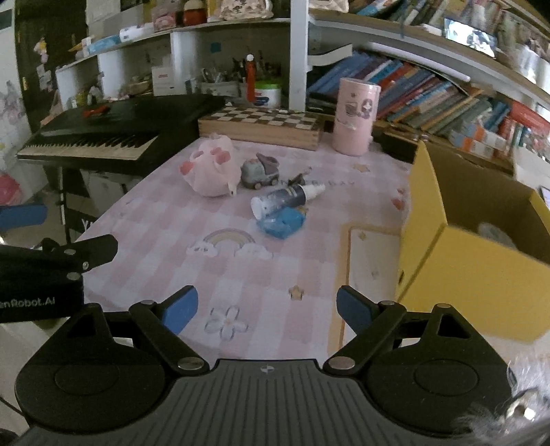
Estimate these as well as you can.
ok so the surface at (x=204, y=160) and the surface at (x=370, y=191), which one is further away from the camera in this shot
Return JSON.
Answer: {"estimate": "surface at (x=370, y=191)"}
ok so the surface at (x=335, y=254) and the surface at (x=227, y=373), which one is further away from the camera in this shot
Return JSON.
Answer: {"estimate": "surface at (x=335, y=254)"}
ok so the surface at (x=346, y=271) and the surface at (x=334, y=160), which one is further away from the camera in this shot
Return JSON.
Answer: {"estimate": "surface at (x=334, y=160)"}
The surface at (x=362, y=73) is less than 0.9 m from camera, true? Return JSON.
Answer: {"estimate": true}
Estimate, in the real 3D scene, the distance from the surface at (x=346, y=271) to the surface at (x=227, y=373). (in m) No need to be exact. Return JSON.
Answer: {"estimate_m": 0.25}
